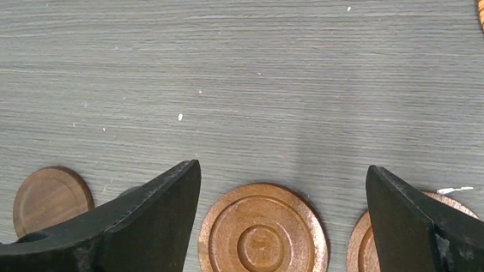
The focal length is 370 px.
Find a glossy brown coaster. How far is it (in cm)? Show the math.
Pixel: (263, 245)
Opposite edges: (202, 271), (323, 231)
Span in pixels = √((323 − 202)² + (271 − 231)²) = 127 px
Physical span ≈ 10.9 cm
Distance from the camera = focal length × physical span ÷ span in pixels = 370 × 10.9 ÷ 127 = 31.8 cm
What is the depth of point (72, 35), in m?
0.364
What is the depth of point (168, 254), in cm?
11.5
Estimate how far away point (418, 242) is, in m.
0.092
